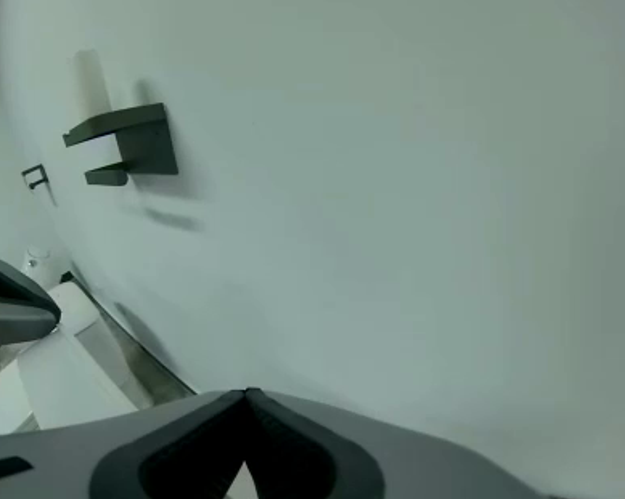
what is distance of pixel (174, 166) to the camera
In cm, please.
28.9cm

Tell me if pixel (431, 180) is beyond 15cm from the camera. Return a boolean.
true

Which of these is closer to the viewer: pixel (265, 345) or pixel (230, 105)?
pixel (230, 105)

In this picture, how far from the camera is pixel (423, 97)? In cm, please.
15.8cm

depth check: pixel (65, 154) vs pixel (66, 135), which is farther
pixel (65, 154)

